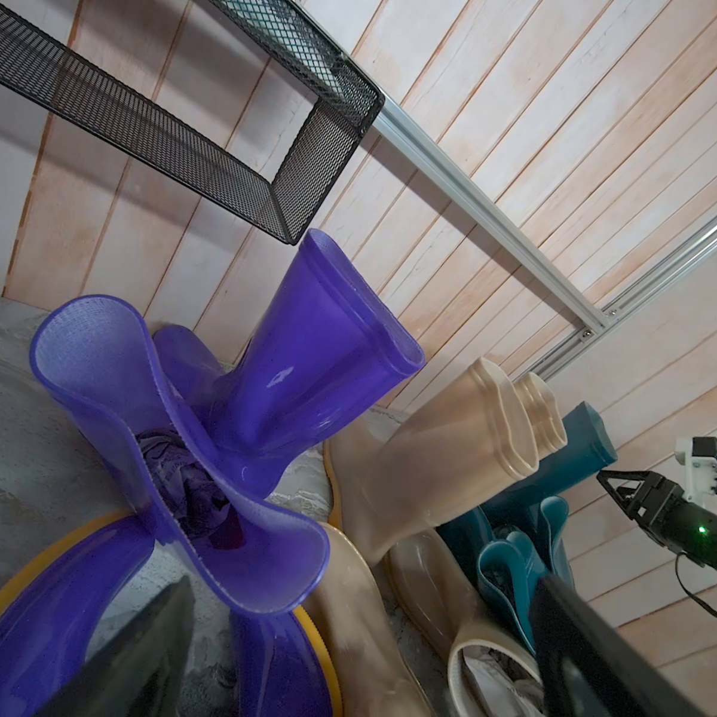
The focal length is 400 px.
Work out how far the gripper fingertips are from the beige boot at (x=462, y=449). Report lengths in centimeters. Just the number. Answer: 31.3
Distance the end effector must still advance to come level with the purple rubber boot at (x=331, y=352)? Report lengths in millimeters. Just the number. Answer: 259
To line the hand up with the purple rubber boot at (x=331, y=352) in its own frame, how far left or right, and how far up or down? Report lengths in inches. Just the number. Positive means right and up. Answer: (-1.1, -2.4)
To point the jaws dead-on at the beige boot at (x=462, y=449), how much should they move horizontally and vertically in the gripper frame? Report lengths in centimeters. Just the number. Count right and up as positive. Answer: (9.8, -15.6)
